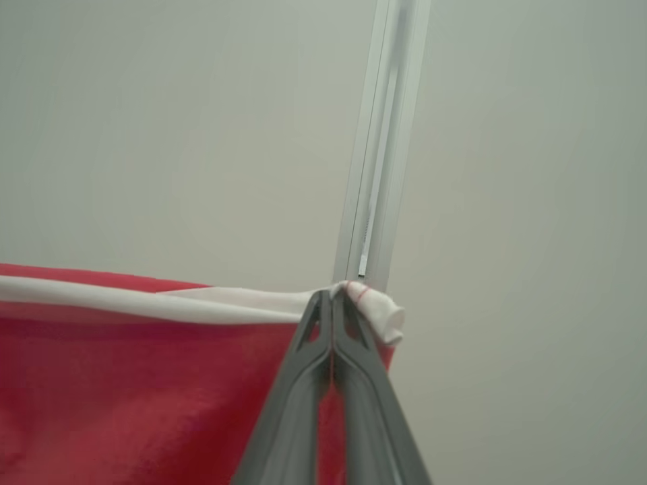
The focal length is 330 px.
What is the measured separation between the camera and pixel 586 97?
405mm

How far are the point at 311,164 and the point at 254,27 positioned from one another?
215 mm

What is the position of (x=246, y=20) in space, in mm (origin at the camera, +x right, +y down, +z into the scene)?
(-110, -317, 467)

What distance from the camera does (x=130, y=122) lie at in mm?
487

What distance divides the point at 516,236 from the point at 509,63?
22.5 centimetres

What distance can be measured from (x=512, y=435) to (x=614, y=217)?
292 millimetres

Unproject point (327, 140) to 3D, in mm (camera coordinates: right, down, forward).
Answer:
(5, -139, 450)

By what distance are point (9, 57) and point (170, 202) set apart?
0.406 m

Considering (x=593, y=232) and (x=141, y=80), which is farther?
(x=141, y=80)

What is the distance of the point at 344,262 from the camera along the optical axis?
1.476 ft

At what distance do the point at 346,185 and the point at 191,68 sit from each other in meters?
0.285

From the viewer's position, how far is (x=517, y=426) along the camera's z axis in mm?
392

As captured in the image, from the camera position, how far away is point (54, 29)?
0.515 meters

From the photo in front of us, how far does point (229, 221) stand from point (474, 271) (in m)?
0.333

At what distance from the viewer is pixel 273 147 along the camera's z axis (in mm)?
460

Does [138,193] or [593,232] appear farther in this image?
[138,193]

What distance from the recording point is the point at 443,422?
0.412m

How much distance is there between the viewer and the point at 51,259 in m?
0.499

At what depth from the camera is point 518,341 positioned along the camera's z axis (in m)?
0.401

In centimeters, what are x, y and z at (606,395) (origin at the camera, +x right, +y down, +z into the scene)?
(33.1, 17.9, 37.3)

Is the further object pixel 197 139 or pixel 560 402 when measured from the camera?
pixel 197 139
